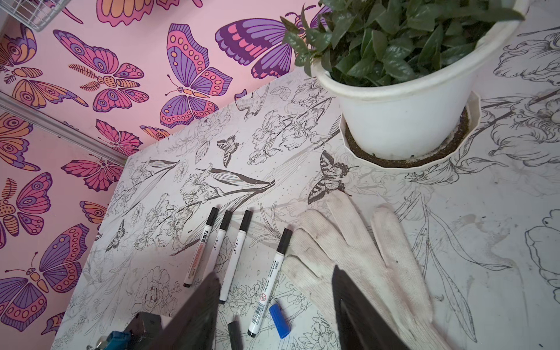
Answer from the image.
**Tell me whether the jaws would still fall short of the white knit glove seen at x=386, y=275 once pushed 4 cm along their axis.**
Yes.

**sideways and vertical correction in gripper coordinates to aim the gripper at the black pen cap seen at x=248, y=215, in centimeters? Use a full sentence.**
Move the gripper 5.0 cm to the left and 13.2 cm down.

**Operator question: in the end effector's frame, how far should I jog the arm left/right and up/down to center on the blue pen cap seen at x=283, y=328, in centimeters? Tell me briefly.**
It's 0.9 cm to the right and 18.5 cm down.

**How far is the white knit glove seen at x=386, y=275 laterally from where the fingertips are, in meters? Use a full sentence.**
To be in line with the white knit glove seen at x=386, y=275, the fingertips should slide 0.122 m to the right.

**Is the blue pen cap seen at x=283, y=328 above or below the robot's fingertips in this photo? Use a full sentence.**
The blue pen cap seen at x=283, y=328 appears below the robot's fingertips in the photo.

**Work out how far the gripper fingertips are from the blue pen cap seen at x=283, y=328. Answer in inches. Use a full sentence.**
The blue pen cap seen at x=283, y=328 lies roughly 7.9 in from the fingertips.

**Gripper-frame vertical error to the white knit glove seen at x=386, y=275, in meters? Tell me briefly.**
Move 0.106 m down.

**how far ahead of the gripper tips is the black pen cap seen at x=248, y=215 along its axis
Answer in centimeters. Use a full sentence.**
The fingertips would draw even with the black pen cap seen at x=248, y=215 after a forward move of 21.5 cm.

